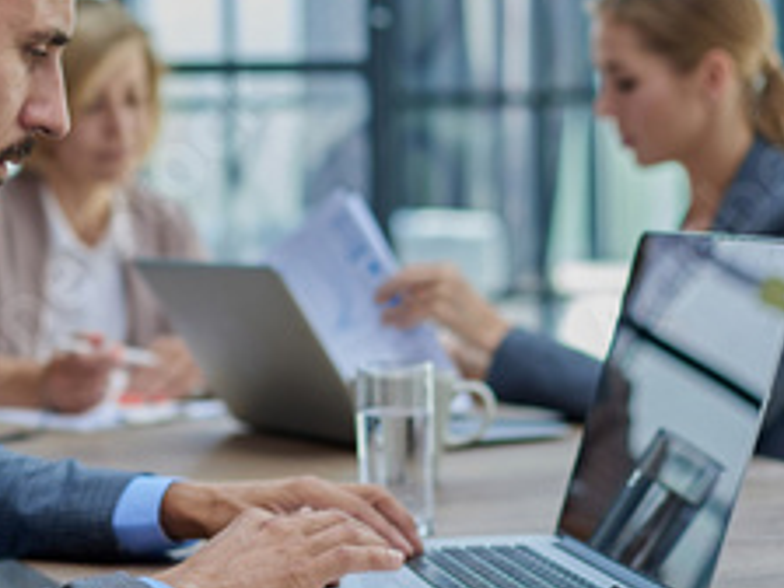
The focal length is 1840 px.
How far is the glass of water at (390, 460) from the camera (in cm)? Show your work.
Edges: (417, 363), (421, 536)
Physical span: about 15.7 cm
Apparent span = sqrt((421 - 417)^2 + (536 - 363)^2) = 173 px
Distance = focal length * physical span / apparent span = 1840 * 15.7 / 173 = 167.0 cm
